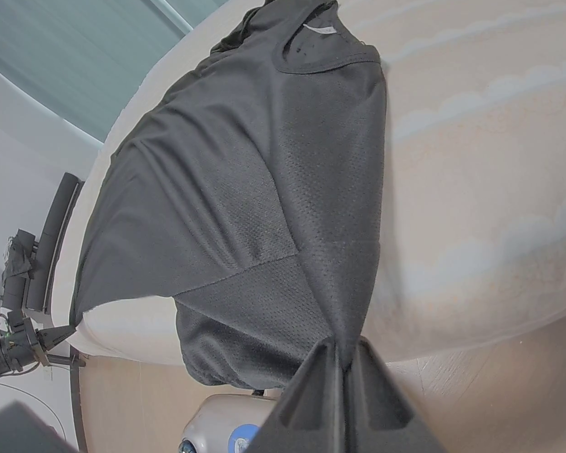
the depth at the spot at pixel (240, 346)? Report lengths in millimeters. The spot at pixel (240, 346) sits about 132 mm away.
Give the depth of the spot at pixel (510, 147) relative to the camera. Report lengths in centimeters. Estimated at 7.3 cm.
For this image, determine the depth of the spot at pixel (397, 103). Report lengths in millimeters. Around 118 mm.
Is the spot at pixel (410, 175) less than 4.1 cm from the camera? no
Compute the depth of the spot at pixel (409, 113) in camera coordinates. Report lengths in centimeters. Estimated at 11.2 cm.
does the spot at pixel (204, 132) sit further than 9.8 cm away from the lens yes
